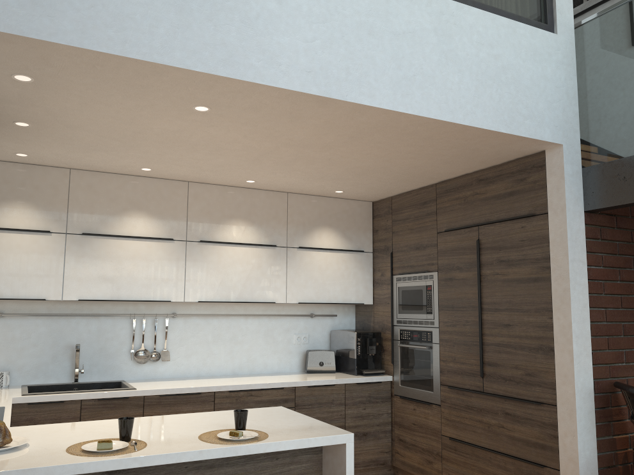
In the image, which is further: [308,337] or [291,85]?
[308,337]

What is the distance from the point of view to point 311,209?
495 centimetres

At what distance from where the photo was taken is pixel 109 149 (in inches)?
141

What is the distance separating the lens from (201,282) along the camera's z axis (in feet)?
14.5

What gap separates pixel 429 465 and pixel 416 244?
1709 mm

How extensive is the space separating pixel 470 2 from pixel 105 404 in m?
3.38

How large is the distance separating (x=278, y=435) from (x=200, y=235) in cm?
227

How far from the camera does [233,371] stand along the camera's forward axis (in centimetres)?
480

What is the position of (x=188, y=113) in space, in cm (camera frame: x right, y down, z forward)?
(-66, -64, 292)

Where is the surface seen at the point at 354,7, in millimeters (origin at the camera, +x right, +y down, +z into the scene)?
(187, -1140, 2817)

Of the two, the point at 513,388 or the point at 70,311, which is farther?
the point at 70,311

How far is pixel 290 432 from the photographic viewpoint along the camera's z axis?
2561 millimetres

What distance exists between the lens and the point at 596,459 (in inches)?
128

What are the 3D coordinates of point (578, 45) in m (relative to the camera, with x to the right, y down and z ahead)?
(1.66, -1.22, 3.61)

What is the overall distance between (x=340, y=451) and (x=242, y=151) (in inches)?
76.2

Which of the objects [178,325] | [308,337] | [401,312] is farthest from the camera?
[401,312]

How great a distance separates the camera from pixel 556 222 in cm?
343

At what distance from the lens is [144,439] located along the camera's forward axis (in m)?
2.40

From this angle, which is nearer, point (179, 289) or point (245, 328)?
point (179, 289)

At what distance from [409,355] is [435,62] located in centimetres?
389

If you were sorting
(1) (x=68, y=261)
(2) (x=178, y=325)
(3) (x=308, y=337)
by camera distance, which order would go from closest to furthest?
(1) (x=68, y=261), (2) (x=178, y=325), (3) (x=308, y=337)

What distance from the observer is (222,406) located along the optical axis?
4124 millimetres

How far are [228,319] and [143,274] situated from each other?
910 mm
